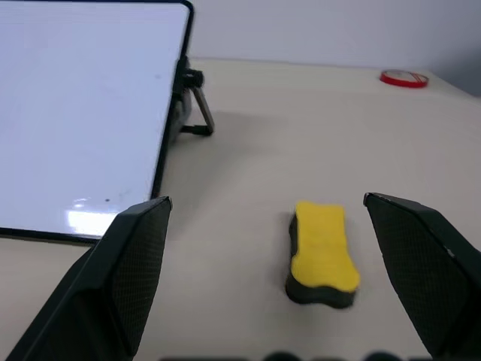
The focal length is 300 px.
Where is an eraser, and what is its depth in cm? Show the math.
Position in the image: (323, 255)
Endpoints: (290, 253), (351, 257)
Size in the image = sqrt((351 - 290)**2 + (257 - 253)**2) = 61 px
Actual size ~ 3.4 cm
Depth = focal length * actual size / size in the image = 300 * 3.4 / 61 = 16.7 cm
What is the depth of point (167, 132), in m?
0.21
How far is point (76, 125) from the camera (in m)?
0.21
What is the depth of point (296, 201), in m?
0.24
